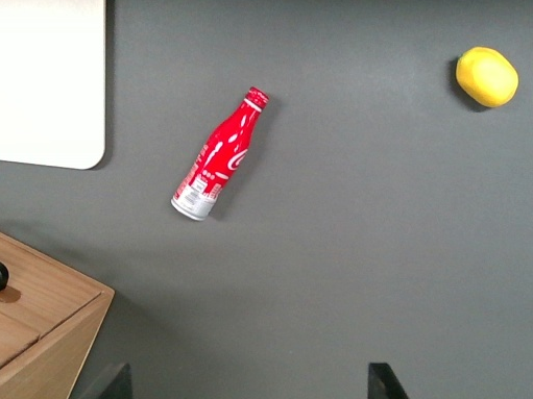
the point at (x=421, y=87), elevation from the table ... 0 mm.
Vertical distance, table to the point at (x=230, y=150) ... 51 mm.
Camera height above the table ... 566 mm.
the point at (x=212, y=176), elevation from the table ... 54 mm.
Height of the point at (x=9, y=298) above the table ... 134 mm.
